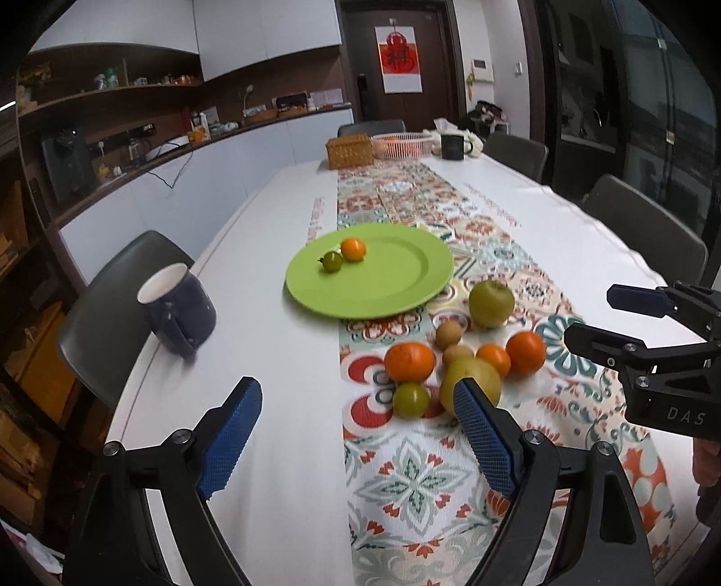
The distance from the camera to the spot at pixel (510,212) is 18.9 inches.
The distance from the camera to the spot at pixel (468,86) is 63.6 inches.
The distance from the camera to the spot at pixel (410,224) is 18.5 inches.
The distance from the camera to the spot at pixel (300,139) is 66.2 inches.
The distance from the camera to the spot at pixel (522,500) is 1.8 inches.
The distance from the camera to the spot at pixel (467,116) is 69.4 inches.
